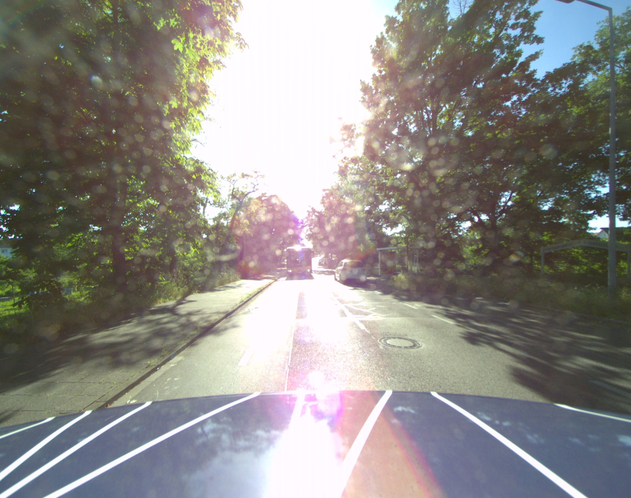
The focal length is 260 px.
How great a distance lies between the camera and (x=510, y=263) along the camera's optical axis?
2135cm

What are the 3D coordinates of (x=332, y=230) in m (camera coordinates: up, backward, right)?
(3.36, -47.14, 2.92)

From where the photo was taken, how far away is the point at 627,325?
583 centimetres

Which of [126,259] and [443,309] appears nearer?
[443,309]

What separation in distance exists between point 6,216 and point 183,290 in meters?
5.75

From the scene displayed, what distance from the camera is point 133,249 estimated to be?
36.0 ft

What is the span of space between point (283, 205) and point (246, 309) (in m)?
35.8

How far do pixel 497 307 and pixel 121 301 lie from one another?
38.9 feet

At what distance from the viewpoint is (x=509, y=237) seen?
21780 millimetres

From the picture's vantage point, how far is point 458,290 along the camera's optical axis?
38.0ft

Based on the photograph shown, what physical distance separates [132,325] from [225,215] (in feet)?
66.8

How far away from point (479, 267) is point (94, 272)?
27.3 metres

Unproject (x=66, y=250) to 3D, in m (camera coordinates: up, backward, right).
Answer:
(-0.08, -9.20, -9.45)

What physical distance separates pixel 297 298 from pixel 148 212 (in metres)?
7.18

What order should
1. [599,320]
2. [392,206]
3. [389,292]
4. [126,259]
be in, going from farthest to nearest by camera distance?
[392,206]
[389,292]
[126,259]
[599,320]

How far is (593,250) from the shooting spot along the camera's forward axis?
19.7m

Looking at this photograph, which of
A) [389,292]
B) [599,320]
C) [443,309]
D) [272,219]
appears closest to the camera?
[599,320]

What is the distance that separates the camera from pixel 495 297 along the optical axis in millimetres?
9842

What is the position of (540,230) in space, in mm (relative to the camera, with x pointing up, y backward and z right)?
(1160, -17897, 14801)

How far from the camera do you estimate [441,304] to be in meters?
9.65

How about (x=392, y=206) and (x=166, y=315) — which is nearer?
(x=166, y=315)

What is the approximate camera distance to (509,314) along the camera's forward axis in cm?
780

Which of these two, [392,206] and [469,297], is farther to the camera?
[392,206]
